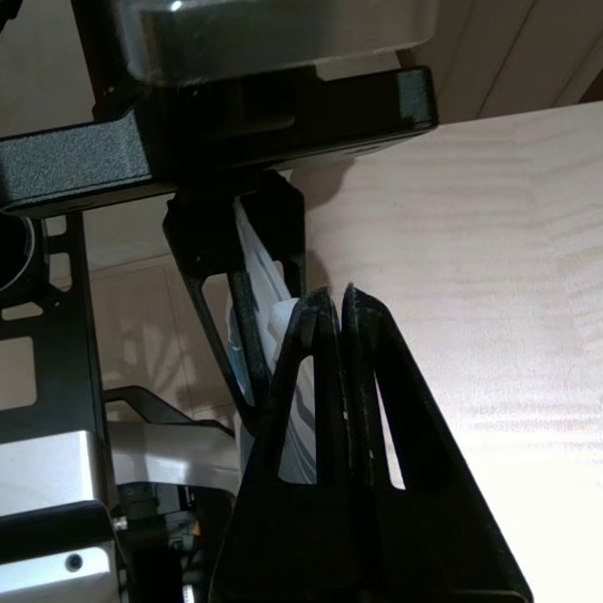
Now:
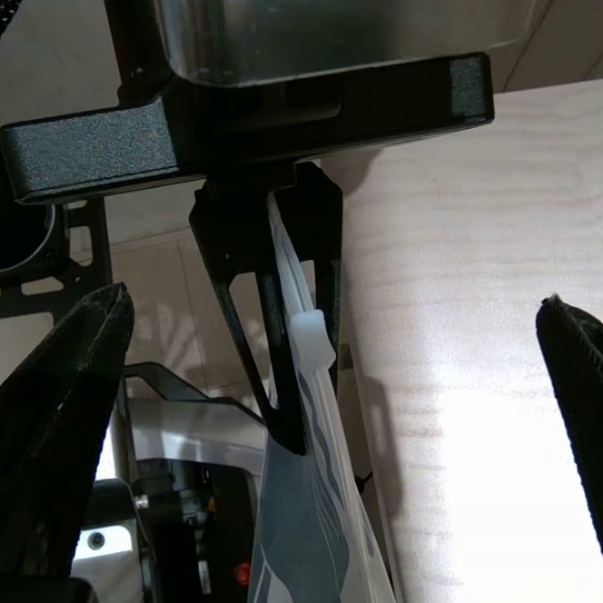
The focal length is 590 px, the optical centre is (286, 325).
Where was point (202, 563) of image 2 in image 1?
[187, 588]
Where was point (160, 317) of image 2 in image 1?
[145, 340]
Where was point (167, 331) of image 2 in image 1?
[154, 354]
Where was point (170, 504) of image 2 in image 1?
[155, 529]
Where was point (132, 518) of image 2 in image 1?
[110, 539]
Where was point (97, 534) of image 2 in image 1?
[75, 556]
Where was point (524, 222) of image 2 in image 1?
[481, 245]
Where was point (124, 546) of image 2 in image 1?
[102, 567]
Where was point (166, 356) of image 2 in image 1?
[153, 380]
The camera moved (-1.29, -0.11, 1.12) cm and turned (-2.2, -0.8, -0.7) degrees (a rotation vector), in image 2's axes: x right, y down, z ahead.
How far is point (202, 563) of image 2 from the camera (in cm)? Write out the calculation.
In image 1: (187, 588)
Lens distortion: small
Corrected for the turn = (187, 588) rotated by (2.2, 0.8, 0.7) degrees = (194, 560)
Disparity in x = 194 − 202 = -8 px, too small to triangulate
Depth ≈ 76.9 cm
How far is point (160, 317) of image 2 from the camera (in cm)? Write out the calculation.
In image 1: (145, 340)
Lens distortion: small
Corrected for the turn = (145, 340) rotated by (2.2, 0.8, 0.7) degrees = (154, 316)
Disparity in x = 154 − 160 = -6 px, too small to triangulate
Depth ≈ 111.7 cm
